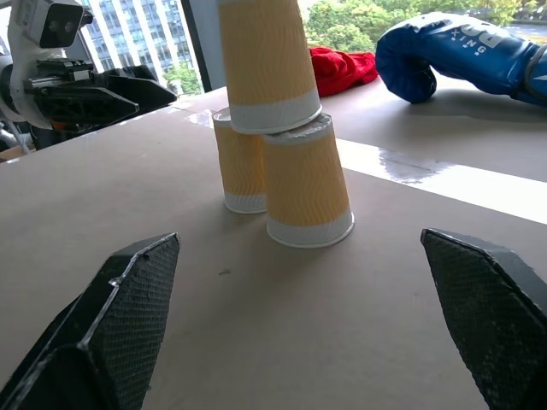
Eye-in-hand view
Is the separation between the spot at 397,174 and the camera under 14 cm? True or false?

False.

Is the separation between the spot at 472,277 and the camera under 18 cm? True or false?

True.

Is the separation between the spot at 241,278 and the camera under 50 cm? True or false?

True.

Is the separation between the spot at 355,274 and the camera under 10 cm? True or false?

False.

